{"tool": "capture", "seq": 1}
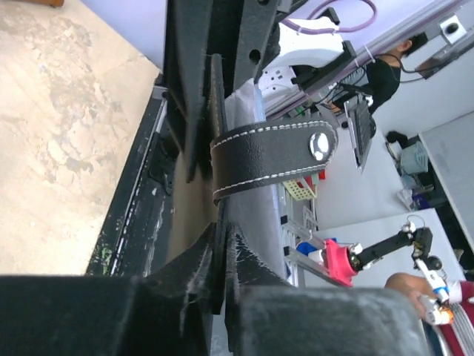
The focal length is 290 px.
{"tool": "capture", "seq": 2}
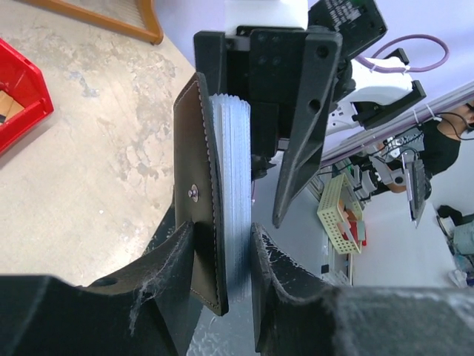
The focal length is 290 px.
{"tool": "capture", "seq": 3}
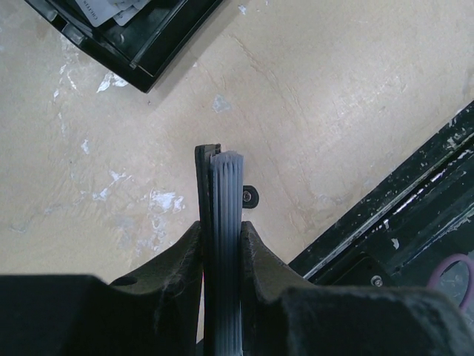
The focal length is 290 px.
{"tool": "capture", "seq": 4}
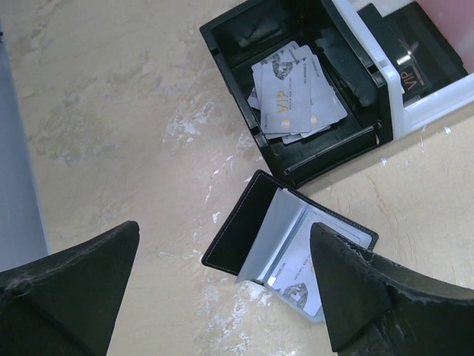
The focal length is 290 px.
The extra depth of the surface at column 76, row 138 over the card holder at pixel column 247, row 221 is 11 cm.
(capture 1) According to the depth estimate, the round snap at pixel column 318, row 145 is 11 cm from the camera.
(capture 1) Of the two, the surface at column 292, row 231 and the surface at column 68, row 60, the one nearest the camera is the surface at column 68, row 60.
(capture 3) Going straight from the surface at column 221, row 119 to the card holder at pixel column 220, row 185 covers 18 cm.
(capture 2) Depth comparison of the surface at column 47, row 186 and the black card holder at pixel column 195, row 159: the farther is the surface at column 47, row 186.
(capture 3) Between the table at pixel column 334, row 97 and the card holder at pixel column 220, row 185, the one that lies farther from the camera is the table.
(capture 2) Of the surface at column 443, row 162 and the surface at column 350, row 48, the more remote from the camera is the surface at column 443, row 162.
